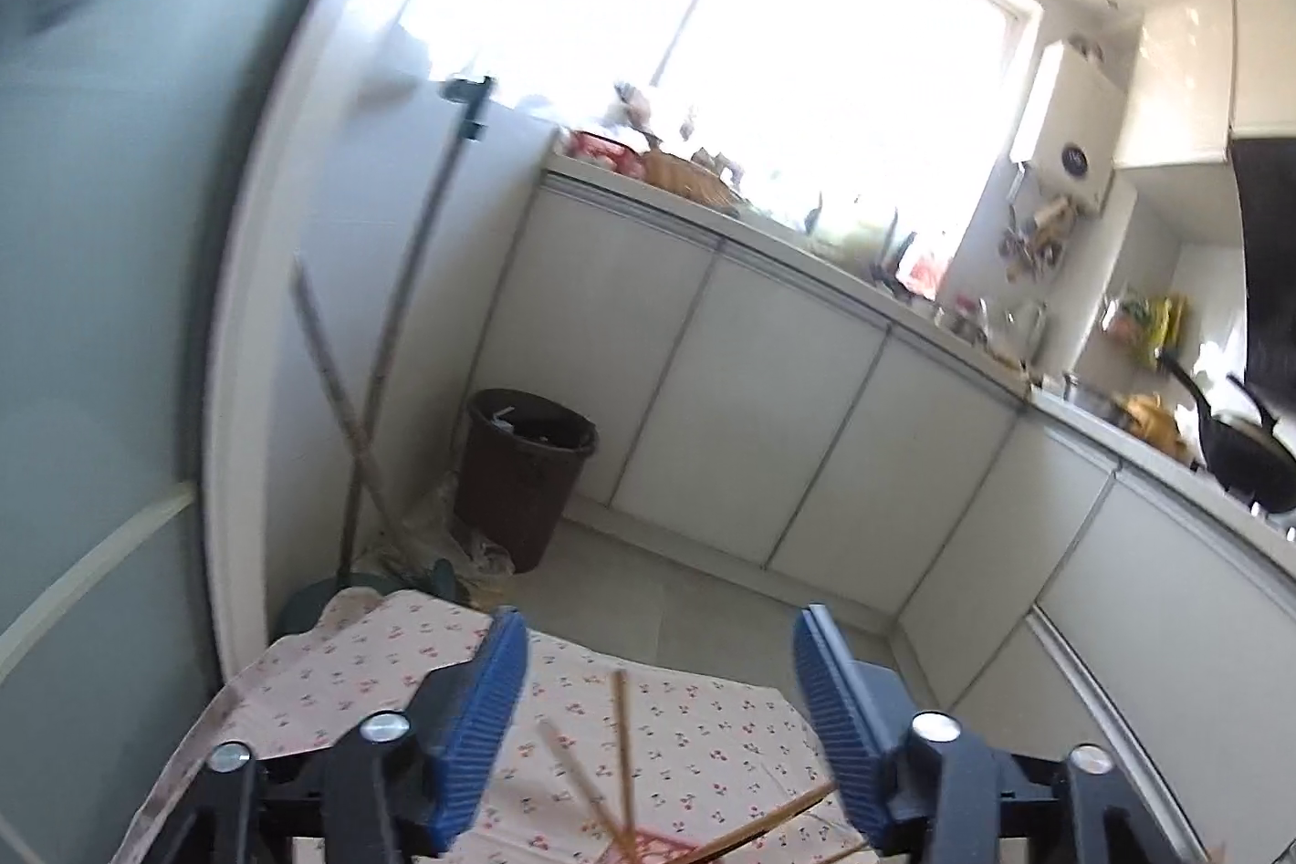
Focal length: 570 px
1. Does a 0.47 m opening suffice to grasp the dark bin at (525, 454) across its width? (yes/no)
Yes
